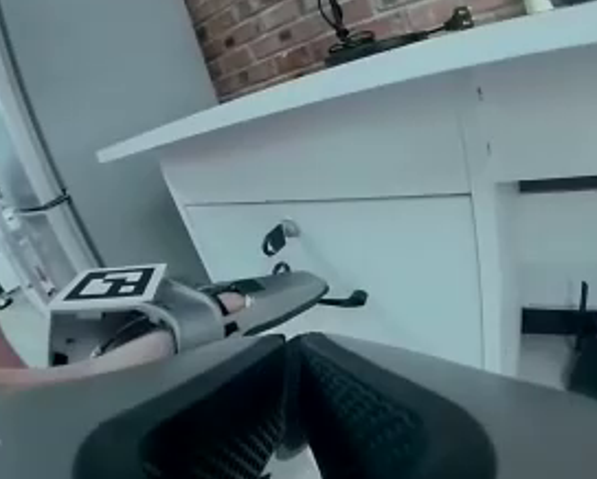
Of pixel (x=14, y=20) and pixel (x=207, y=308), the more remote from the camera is pixel (x=14, y=20).
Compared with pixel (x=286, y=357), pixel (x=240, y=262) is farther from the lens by 23 cm.
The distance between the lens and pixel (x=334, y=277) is 28 cm.
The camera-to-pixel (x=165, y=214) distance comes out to 74 cm.
